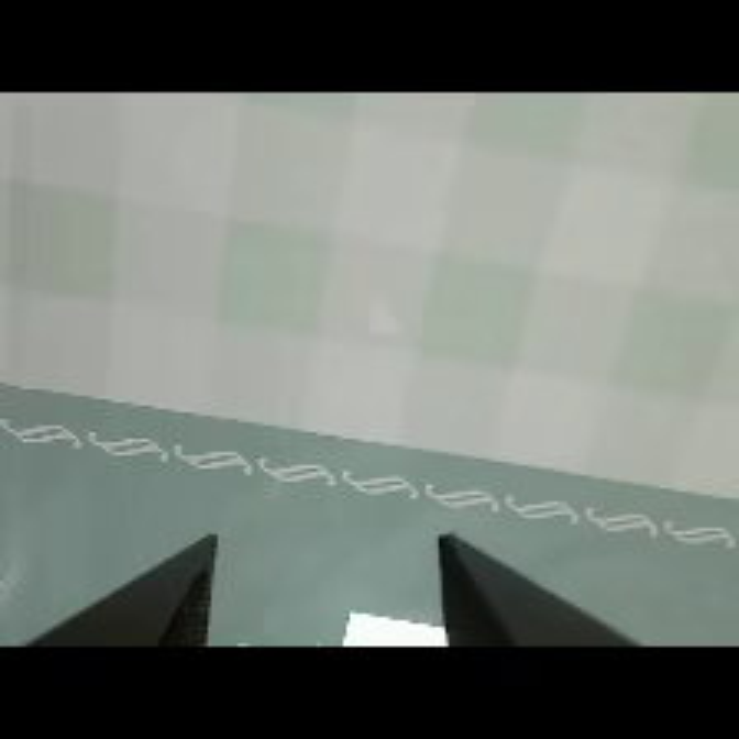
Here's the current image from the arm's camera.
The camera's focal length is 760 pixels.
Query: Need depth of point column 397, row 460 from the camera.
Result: about 332 mm
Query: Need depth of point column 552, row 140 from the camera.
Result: about 282 mm
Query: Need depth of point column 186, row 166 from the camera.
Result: about 281 mm
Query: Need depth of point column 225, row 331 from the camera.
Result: about 308 mm
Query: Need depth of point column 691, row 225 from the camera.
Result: about 295 mm
